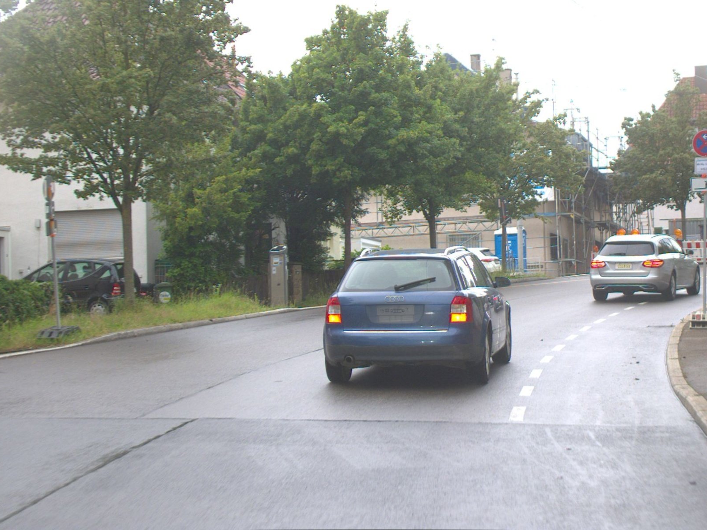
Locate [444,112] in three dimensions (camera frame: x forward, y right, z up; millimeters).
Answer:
(40726, 2441, 4084)

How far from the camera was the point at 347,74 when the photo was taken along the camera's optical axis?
39.7 meters

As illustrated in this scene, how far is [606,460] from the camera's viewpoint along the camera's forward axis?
10.3 meters

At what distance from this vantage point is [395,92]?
3899cm

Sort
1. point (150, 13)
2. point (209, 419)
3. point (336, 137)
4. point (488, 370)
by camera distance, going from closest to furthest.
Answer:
point (209, 419) → point (488, 370) → point (150, 13) → point (336, 137)

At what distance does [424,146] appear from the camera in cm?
3948

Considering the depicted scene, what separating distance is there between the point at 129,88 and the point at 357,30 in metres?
15.4

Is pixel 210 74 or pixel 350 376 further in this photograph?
pixel 210 74

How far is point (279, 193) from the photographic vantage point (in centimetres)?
4061

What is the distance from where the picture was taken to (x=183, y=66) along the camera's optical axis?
96.9ft

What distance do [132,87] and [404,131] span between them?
13456 mm

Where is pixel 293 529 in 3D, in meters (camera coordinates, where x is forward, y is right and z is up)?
(7.87, -0.31, -1.37)

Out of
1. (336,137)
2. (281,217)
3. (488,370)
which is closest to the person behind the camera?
(488,370)

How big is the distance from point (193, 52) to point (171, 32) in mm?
2747

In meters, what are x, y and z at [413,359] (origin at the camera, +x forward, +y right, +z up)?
(14.87, 0.59, -0.93)

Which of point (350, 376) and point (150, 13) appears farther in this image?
point (150, 13)

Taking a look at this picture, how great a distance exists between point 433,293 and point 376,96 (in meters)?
24.6

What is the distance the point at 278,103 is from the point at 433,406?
86.2 ft

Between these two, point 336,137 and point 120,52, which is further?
point 336,137

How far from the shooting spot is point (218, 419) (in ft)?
41.9

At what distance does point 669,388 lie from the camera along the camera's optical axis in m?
15.3

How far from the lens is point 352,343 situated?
1495 cm

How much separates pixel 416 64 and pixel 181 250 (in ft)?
26.2
